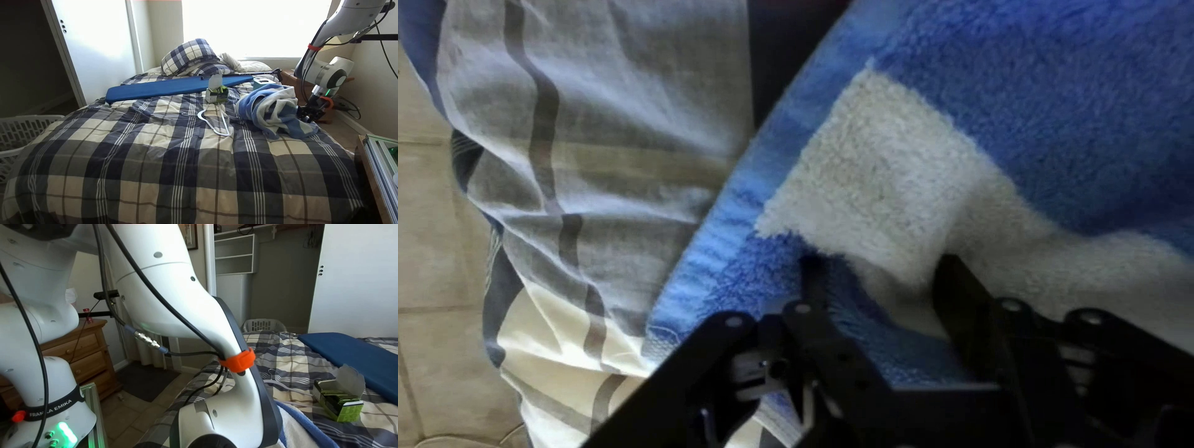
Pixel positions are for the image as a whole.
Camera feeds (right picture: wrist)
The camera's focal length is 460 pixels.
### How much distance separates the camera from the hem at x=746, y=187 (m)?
approximately 0.133m

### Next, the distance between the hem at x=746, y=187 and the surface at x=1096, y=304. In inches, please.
approximately 4.4in

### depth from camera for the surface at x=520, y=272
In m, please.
approximately 0.210m

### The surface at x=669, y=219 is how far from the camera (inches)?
approximately 5.9in

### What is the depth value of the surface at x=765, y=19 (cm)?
approximately 11.9cm

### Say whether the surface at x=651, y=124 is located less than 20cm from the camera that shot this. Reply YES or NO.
YES

